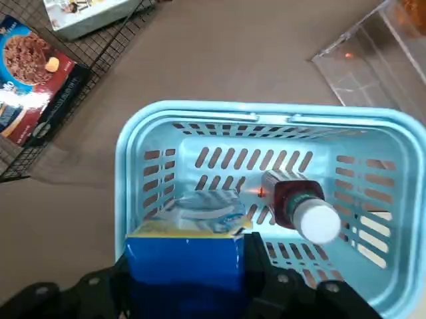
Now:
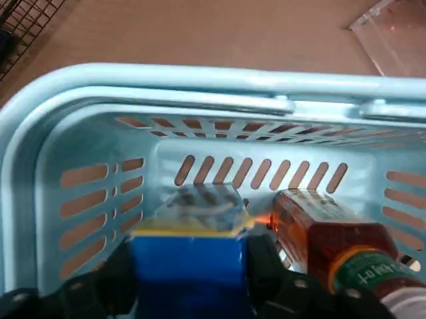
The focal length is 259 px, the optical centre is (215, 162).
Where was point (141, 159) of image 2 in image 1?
[174, 149]
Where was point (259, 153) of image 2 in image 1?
[252, 145]
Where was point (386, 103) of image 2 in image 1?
[301, 116]
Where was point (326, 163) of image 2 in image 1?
[298, 152]
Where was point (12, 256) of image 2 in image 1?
[129, 188]
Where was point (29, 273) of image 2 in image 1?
[134, 199]
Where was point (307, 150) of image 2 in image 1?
[284, 142]
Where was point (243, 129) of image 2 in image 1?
[238, 129]
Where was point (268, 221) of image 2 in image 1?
[259, 192]
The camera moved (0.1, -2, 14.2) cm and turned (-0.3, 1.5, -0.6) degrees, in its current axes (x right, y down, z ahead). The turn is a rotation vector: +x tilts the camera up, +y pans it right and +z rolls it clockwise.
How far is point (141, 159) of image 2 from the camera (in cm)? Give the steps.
Same point in image 1: (174, 149)
Lens distortion: small
Corrected for the turn = (174, 149) rotated by (0.3, -1.5, 0.6) degrees = (167, 147)
Disparity in x = 167 - 141 = 26 px
Pixels from centre = 167 - 215 = -48 px
Depth = (focal length * move right - pixels from centre * move ahead) / disparity = (259 * 0.1 - (-48) * 14.2) / 26 = (25.9 - (-681.6)) / 26 = 707.5 / 26 = 27.2 cm
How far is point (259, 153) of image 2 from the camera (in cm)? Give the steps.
Same point in image 1: (252, 145)
Lens distortion: small
Corrected for the turn = (252, 145) rotated by (0.3, -1.5, 0.6) degrees = (245, 144)
Disparity in x = 245 - 259 = -14 px
Pixels from centre = 245 - 215 = 30 px
Depth = (focal length * move right - pixels from centre * move ahead) / disparity = (259 * 0.1 - 30 * 14.2) / (-14) = (25.9 - 426) / (-14) = -400.1 / (-14) = 28.6 cm
